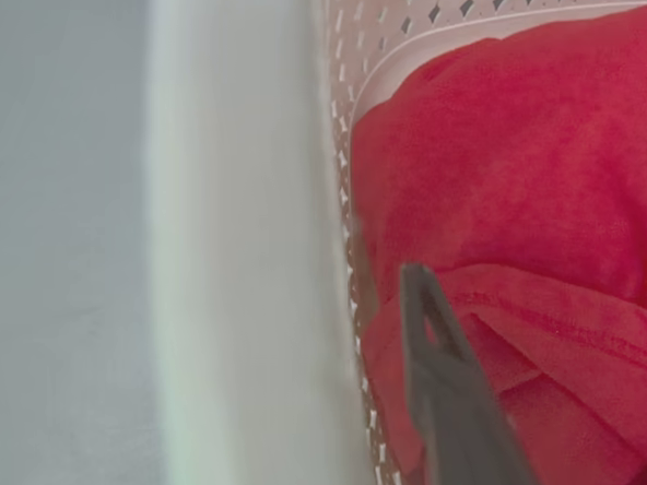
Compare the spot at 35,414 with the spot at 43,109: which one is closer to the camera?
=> the spot at 35,414
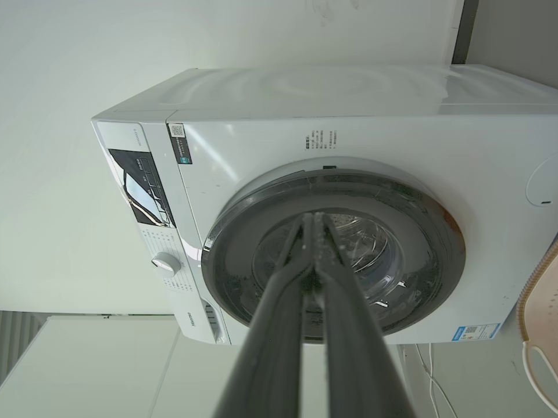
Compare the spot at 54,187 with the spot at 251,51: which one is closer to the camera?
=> the spot at 251,51
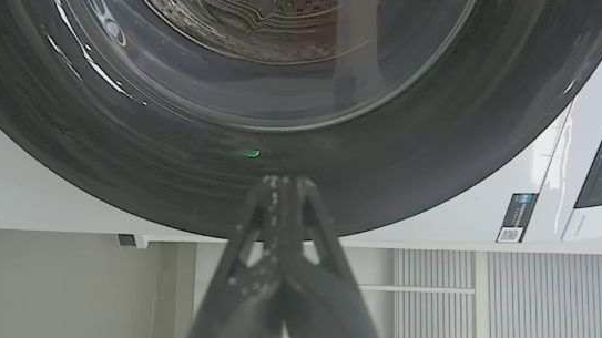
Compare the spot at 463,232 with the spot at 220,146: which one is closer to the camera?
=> the spot at 220,146
